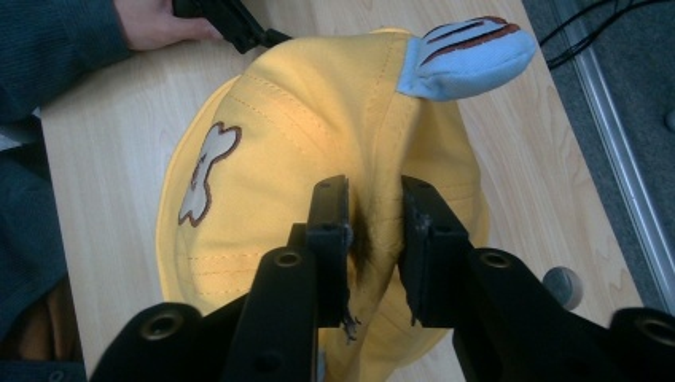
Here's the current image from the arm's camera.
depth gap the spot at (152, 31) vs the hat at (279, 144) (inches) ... 9
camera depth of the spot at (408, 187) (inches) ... 4
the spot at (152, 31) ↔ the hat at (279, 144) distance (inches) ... 13
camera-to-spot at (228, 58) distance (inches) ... 16
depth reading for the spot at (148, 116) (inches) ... 15
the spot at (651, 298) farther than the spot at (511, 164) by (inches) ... 24
